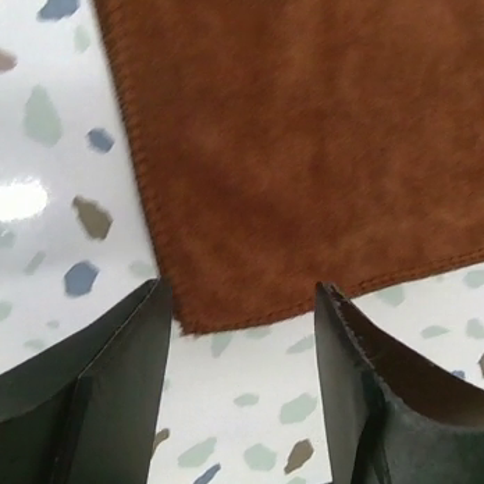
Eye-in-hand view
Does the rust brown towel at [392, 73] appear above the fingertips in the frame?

Yes

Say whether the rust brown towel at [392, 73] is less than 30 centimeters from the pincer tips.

Yes

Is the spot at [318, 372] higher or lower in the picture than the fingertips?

Lower

